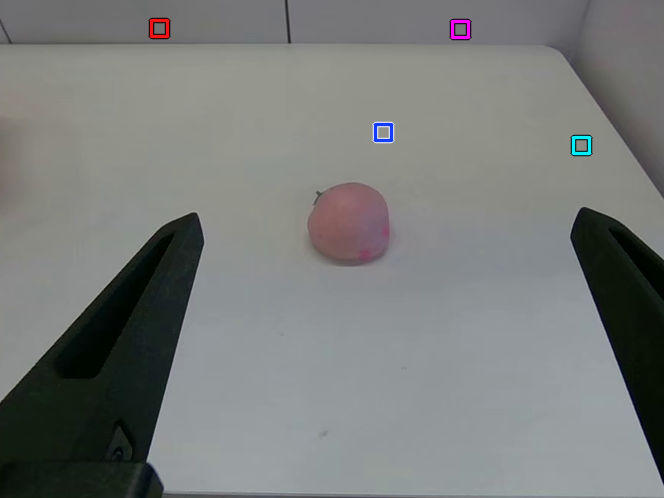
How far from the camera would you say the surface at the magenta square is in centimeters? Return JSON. {"result_cm": 64.3}
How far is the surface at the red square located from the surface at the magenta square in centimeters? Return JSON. {"result_cm": 41.0}
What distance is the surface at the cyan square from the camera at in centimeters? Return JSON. {"result_cm": 47.3}
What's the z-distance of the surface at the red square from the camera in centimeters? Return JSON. {"result_cm": 66.5}
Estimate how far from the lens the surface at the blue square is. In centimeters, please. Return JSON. {"result_cm": 50.0}
